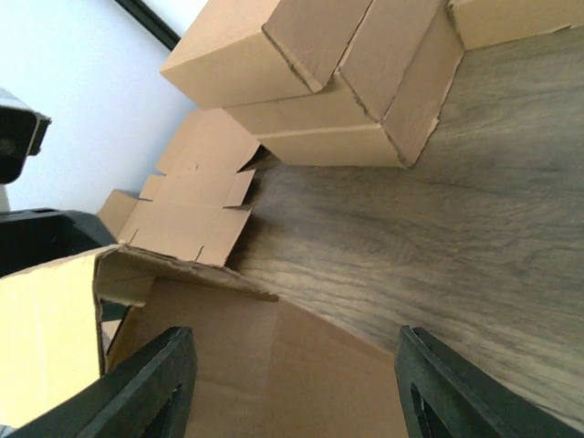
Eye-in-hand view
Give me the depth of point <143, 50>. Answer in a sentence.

The distance between the lens and point <143, 50> is 30.2 inches.

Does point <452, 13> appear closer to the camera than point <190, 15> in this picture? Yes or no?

Yes

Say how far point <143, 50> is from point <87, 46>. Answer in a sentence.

The 3D distance between point <143, 50> and point <87, 46> comes to 4.4 inches.

